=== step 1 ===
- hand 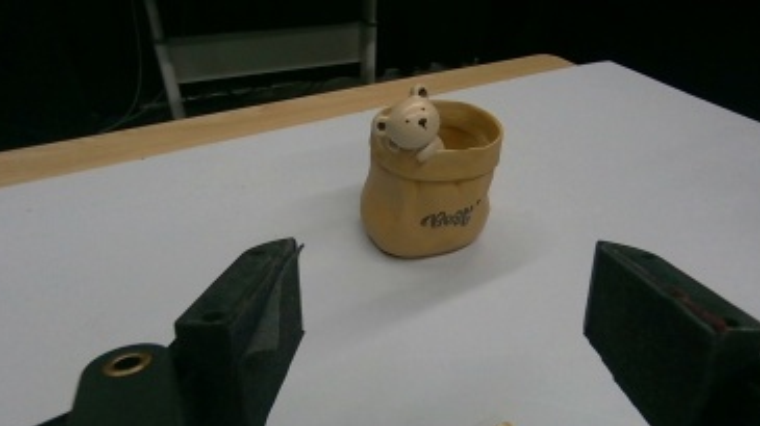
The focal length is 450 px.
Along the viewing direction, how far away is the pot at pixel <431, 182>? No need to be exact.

25 cm

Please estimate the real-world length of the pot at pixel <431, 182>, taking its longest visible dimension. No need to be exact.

10 cm

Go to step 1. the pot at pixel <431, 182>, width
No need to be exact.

7 cm

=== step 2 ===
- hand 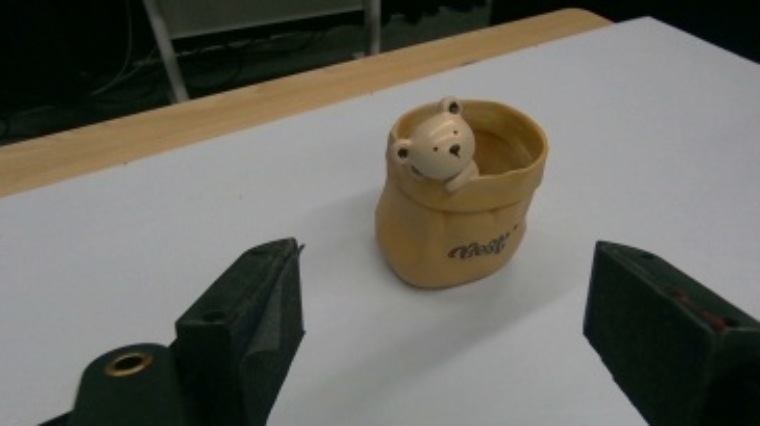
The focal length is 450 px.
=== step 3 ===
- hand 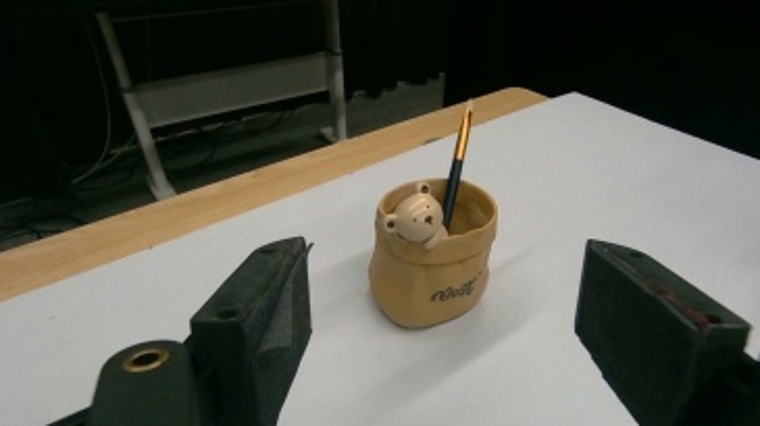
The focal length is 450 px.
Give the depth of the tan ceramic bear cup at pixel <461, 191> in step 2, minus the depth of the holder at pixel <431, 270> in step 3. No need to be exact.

-8 cm

